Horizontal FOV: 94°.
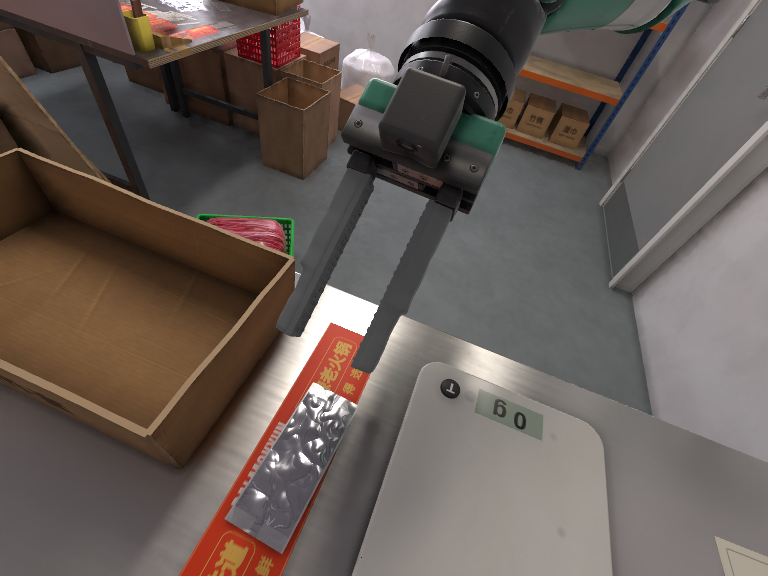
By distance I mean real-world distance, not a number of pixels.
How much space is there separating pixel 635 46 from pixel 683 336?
2.267 meters

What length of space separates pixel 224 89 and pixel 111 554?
2.476 metres

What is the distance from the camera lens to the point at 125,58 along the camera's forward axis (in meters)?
1.056

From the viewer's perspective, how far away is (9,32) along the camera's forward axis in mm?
2112

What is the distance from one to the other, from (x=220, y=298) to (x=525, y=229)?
6.808ft

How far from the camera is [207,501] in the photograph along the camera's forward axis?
0.814 feet

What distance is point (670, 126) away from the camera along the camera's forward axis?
1973 millimetres

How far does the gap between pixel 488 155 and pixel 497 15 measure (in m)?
0.073

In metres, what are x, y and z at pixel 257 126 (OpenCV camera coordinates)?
(-0.806, -1.029, 2.267)

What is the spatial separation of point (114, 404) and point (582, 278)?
209.2 cm

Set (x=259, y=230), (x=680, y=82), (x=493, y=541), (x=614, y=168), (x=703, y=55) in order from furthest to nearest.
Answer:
(x=614, y=168) → (x=680, y=82) → (x=703, y=55) → (x=259, y=230) → (x=493, y=541)

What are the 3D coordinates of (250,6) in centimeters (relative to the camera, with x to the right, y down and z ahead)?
(-56.9, -119.9, 151.6)

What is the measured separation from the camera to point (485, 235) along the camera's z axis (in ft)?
6.634

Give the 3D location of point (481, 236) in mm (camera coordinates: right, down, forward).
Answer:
(551, -291, 2010)

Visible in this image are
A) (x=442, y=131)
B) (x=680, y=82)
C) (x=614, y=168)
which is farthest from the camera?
(x=614, y=168)

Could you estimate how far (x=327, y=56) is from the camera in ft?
7.579

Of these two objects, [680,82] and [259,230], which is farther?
[680,82]

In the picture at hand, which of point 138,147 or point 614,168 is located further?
point 614,168

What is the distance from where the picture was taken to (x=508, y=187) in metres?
2.419

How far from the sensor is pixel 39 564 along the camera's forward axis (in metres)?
0.214

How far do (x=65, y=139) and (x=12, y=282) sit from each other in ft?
3.178

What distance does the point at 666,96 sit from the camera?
7.901ft

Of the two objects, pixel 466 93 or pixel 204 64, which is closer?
pixel 466 93
